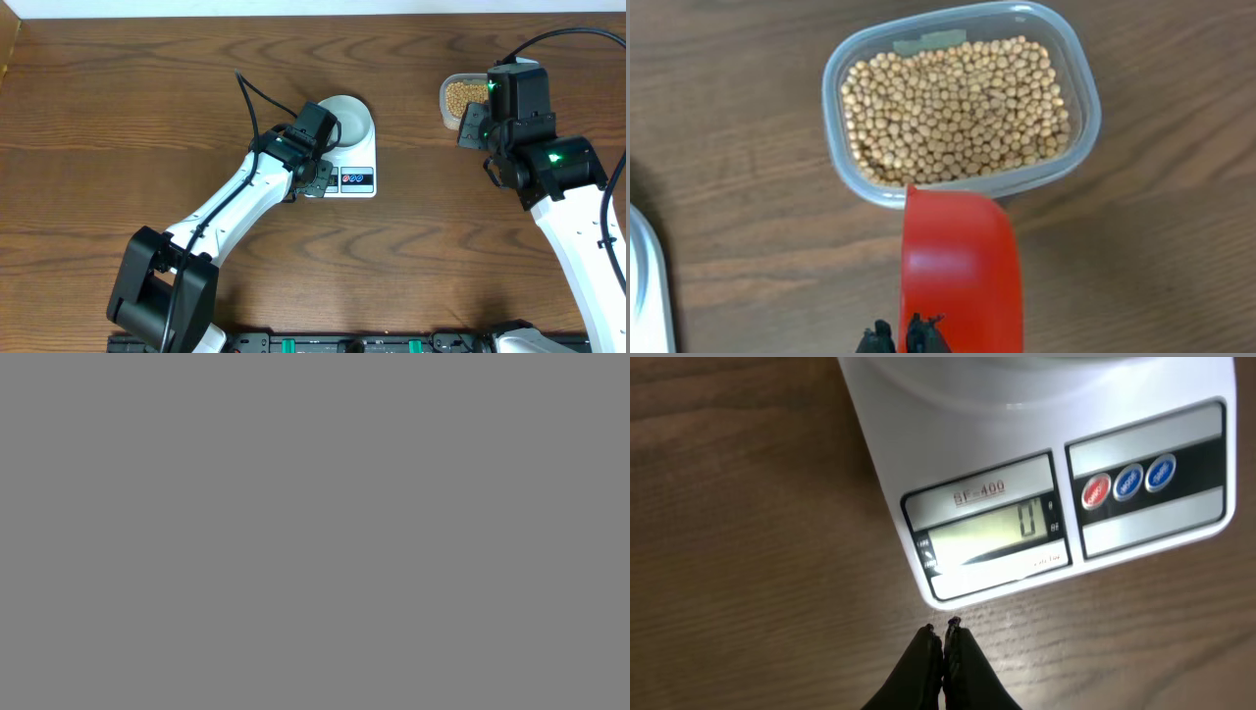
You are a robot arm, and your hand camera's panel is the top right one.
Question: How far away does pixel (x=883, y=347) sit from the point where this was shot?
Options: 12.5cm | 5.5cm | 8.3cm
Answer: 8.3cm

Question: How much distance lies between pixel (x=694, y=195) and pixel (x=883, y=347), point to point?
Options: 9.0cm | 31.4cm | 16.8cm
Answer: 31.4cm

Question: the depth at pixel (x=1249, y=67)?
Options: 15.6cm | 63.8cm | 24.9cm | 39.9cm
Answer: 39.9cm

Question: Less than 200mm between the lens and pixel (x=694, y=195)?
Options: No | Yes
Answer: No

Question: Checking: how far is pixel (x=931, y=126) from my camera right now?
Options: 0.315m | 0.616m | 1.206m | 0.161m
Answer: 0.315m

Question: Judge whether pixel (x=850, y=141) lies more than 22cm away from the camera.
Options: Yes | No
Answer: Yes

